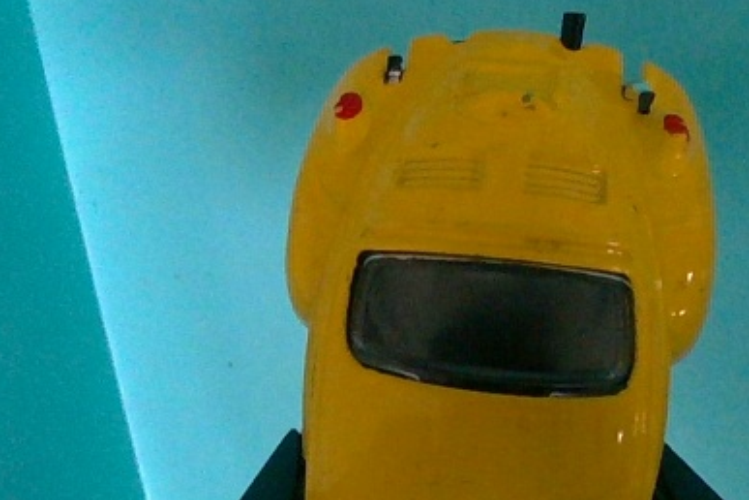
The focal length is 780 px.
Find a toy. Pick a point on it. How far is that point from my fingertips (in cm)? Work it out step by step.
Where the fingertips would meet: pixel (452, 439), depth ~ 10.2 cm
Toy: pixel (498, 256), depth ~ 7.1 cm
Forward = object depth - fingertip depth = 7.1 - 10.2 = -3.1 cm
Right of the fingertips ~ 0.2 cm
Down from the fingertips ~ -2.3 cm
Distance = sqrt(forward**2 + right**2 + down**2) = sqrt((-3.1)**2 + 0.2**2 + (-2.3)**2) = 3.9 cm
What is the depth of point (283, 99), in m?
0.179
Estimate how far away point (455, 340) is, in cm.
7.1
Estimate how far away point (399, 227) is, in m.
0.073
